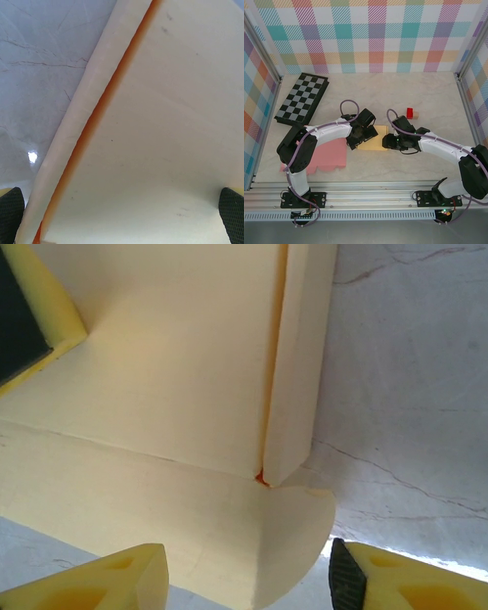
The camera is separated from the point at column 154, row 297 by 11.0 centimeters.
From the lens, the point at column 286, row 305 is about 9.5 centimeters away.
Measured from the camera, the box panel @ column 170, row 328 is 10.8 centimeters away.
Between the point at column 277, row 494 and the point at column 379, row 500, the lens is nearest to the point at column 277, row 494.
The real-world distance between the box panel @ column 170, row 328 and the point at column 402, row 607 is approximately 8.7 centimeters.
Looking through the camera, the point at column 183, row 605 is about 17.9 centimeters away.
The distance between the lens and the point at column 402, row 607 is 6.2 centimeters.
